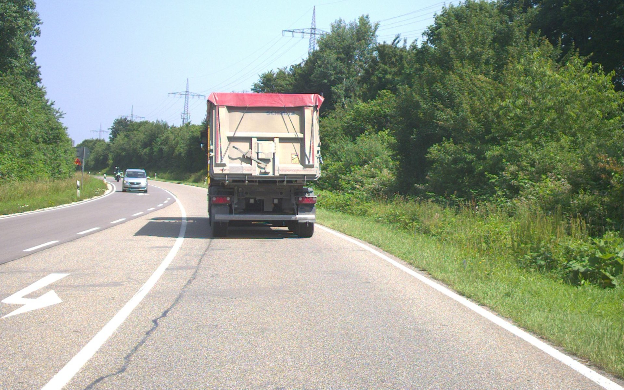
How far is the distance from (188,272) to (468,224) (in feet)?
37.2

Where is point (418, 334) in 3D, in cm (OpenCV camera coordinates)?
(106, 138, 1083)

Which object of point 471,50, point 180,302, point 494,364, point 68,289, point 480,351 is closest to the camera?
point 494,364

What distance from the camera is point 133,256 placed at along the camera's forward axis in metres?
19.3

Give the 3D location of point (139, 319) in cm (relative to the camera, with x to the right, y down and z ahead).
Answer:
(-177, 133, 1160)

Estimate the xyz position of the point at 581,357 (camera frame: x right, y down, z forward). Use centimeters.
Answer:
(233, 142, 958)

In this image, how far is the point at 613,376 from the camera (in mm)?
8715

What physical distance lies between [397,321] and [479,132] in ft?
93.9

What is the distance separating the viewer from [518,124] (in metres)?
35.4

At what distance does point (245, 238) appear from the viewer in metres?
24.8

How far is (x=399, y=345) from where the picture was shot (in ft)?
33.1

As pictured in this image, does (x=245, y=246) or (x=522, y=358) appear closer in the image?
(x=522, y=358)

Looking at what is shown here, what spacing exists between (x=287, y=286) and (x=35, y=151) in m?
60.5

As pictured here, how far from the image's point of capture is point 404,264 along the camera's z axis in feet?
62.8

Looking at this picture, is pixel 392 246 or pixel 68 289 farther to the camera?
pixel 392 246

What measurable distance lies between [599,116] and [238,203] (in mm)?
14464

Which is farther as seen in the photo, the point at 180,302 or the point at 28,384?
the point at 180,302

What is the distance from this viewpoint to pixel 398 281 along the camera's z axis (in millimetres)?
16125

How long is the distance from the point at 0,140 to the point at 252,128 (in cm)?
3051

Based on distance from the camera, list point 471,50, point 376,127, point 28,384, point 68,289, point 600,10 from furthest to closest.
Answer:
point 376,127 → point 600,10 → point 471,50 → point 68,289 → point 28,384

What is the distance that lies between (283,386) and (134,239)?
16.2 meters

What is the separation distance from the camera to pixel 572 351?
985 centimetres

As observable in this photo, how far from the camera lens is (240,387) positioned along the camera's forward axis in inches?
316
